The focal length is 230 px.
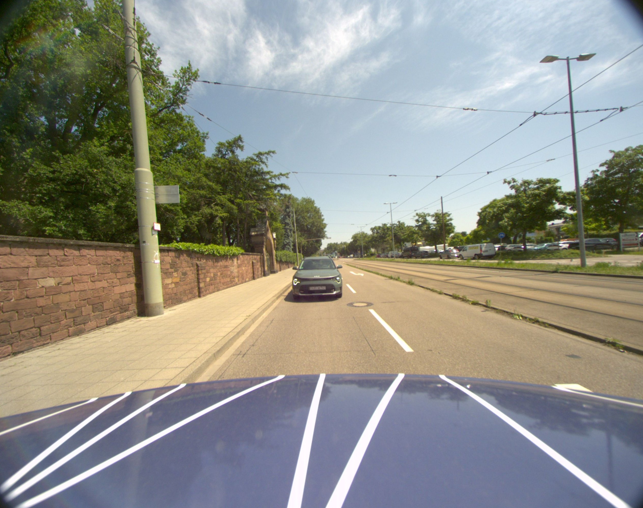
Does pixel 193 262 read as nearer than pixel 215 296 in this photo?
Yes

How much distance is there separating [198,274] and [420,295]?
28.8ft

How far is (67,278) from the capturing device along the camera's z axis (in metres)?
4.66

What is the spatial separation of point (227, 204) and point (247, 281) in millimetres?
6433

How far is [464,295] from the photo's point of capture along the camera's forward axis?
27.6 ft

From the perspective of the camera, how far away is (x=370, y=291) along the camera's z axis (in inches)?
416

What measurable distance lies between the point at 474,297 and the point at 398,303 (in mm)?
2580

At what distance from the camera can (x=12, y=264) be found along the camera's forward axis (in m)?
3.86

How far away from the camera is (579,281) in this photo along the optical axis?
30.8 ft

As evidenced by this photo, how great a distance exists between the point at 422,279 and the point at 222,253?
434 inches

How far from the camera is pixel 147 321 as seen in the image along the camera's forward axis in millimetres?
6081

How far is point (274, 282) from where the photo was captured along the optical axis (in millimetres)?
15485

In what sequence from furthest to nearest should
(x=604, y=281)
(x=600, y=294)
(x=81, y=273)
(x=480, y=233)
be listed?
(x=480, y=233) > (x=604, y=281) > (x=600, y=294) > (x=81, y=273)

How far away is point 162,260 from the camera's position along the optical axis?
292 inches

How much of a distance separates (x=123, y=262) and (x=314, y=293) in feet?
17.4

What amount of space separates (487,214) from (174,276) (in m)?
32.7

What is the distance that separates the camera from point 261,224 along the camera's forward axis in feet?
69.4

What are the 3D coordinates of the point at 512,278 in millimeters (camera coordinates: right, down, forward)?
(9408, 1221, 11354)

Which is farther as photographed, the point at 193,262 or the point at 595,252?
the point at 595,252

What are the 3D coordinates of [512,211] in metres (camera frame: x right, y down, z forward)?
(23.67, -5.25, 28.73)

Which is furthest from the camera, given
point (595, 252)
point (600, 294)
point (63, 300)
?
point (595, 252)

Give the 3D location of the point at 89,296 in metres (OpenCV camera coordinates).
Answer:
(-5.01, 0.91, 5.03)

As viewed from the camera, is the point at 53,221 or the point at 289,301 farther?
the point at 53,221
